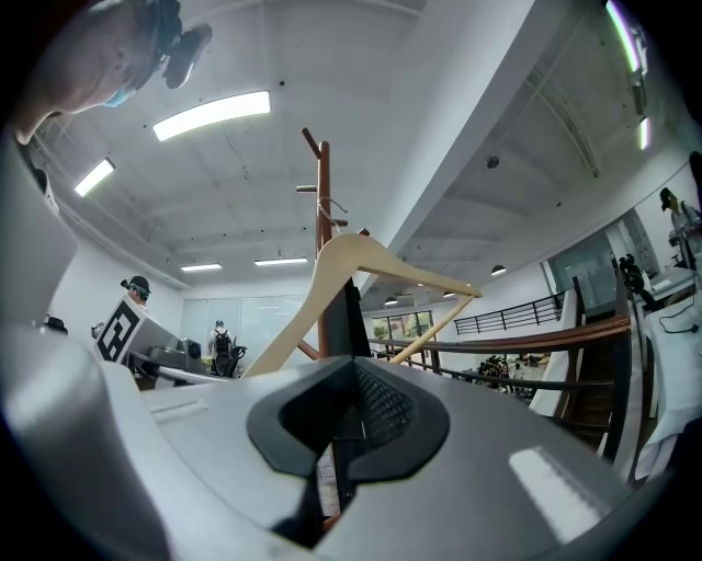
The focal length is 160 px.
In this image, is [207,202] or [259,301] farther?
[259,301]

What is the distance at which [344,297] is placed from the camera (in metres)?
0.24

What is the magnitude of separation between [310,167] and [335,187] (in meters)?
0.61

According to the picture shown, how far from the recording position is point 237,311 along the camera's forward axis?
13.539 ft

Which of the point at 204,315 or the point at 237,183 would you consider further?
the point at 204,315

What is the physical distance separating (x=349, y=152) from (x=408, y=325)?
566.4 cm

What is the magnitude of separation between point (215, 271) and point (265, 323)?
2482mm

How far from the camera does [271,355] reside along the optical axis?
11.8cm

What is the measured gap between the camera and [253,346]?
152.74 inches

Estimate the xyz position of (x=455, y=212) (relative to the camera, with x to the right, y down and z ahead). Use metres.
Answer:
(2.329, -1.483, 3.246)

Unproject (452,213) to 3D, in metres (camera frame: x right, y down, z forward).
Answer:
(2.264, -1.464, 3.286)

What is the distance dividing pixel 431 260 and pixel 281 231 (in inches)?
172.43

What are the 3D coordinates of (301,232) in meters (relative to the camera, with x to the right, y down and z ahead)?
(-1.282, -1.121, 3.963)

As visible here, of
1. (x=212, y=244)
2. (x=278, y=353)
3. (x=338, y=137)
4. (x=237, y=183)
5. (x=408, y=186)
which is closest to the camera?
(x=278, y=353)

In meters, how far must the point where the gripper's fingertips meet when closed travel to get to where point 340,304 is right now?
0.14

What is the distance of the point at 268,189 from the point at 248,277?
2975mm

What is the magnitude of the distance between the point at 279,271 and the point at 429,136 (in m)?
4.82

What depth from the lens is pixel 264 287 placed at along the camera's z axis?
453.3 cm

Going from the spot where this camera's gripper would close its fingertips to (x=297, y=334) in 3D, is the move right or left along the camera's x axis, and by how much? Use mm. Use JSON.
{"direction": "left", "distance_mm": 39}

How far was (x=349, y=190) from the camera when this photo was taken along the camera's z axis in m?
2.93

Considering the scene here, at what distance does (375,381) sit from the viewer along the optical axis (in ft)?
0.26

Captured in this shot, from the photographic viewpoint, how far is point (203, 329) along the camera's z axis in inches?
147.12

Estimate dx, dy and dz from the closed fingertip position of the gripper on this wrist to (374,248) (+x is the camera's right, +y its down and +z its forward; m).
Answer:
(0.034, -0.089, 0.091)

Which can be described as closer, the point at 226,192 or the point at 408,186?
the point at 408,186

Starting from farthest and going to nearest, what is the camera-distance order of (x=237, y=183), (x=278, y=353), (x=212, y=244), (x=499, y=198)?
(x=212, y=244)
(x=499, y=198)
(x=237, y=183)
(x=278, y=353)

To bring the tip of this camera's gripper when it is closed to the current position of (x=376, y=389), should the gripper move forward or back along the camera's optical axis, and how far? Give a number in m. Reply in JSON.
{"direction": "back", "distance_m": 0.031}

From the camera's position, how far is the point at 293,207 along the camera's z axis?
10.450ft
